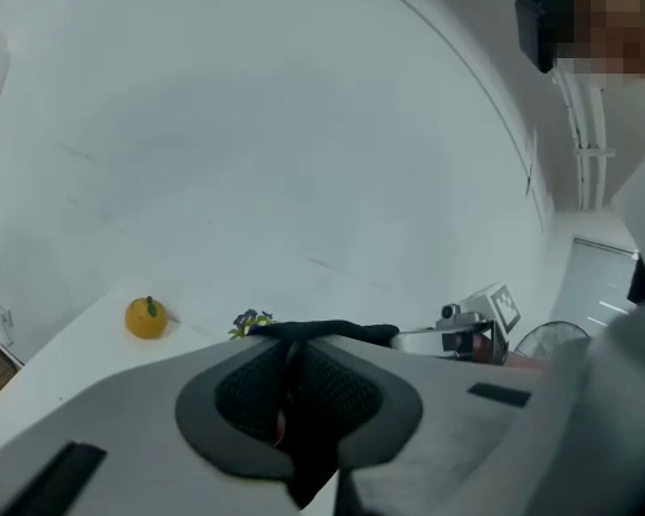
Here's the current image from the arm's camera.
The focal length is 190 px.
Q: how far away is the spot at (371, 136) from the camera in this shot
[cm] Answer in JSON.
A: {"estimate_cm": 49.9}
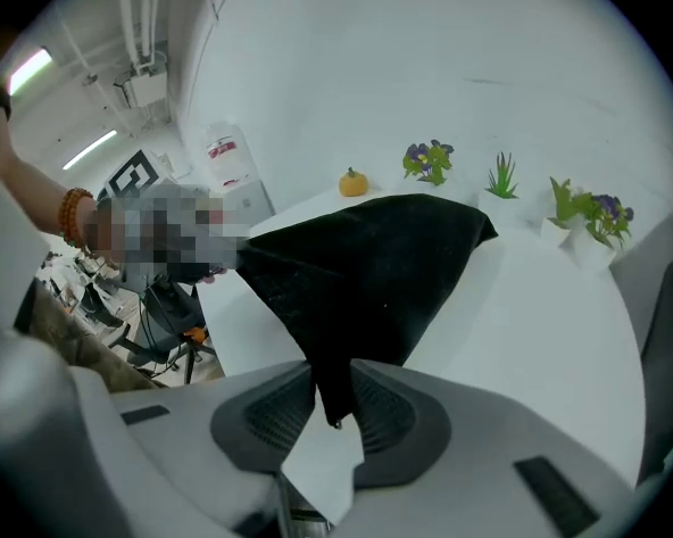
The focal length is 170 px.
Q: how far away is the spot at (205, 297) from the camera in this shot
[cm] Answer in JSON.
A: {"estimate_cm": 27.4}
